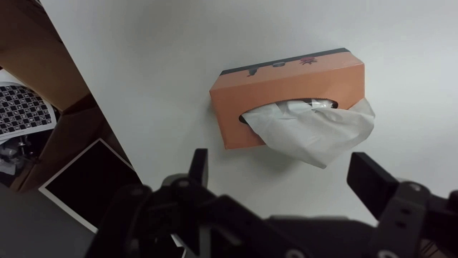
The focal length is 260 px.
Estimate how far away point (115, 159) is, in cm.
146.0
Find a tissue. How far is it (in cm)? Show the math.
Position in the image: (312, 131)
Edge pixels: (259, 135), (370, 132)
Size in the image = √((370 − 259)² + (135 − 132)²) = 111 px
True size ≈ 16.2 cm
Depth = focal length × true size ÷ size in the image = 260 × 16.2 ÷ 111 = 37.9 cm
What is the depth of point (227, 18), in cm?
49.7
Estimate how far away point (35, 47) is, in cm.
103.1
